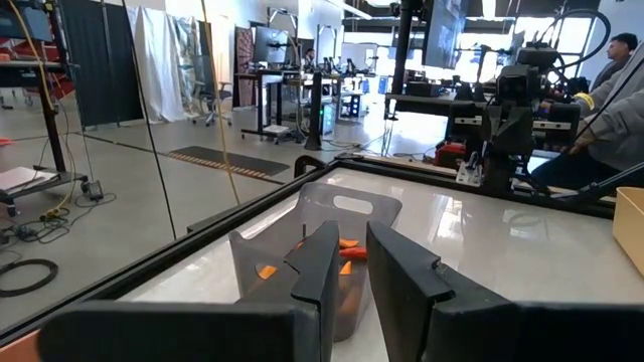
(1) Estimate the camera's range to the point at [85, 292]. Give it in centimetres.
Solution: ~32.5cm
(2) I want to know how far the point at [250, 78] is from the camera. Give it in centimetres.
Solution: ~447.0cm
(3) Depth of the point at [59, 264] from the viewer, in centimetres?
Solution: ~175.2cm
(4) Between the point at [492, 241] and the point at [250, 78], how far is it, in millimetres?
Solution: ~4450mm
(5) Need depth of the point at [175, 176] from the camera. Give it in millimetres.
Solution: ~3132mm
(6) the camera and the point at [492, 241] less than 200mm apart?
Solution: no
